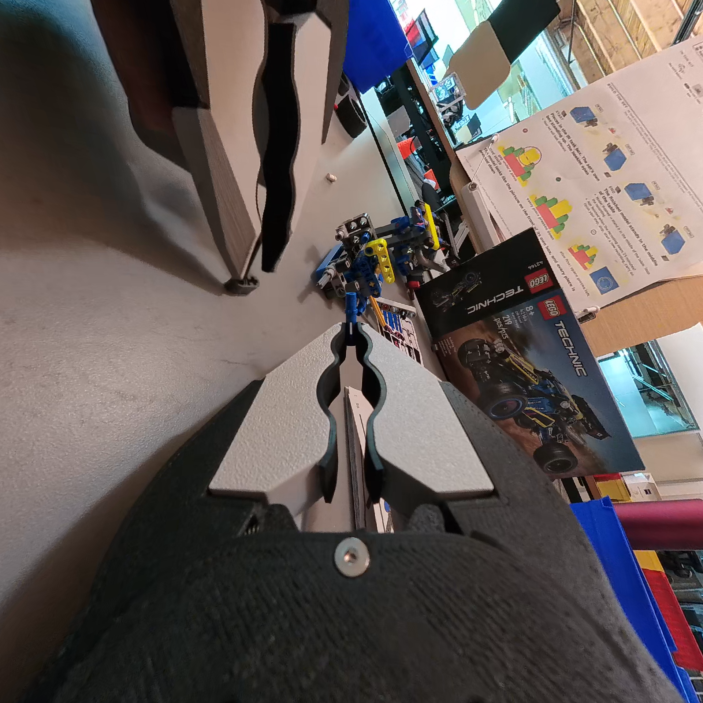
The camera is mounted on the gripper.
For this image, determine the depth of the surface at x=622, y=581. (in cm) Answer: 29.2cm from the camera.
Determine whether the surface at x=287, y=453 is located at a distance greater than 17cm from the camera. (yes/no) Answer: No
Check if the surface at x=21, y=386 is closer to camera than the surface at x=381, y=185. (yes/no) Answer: Yes
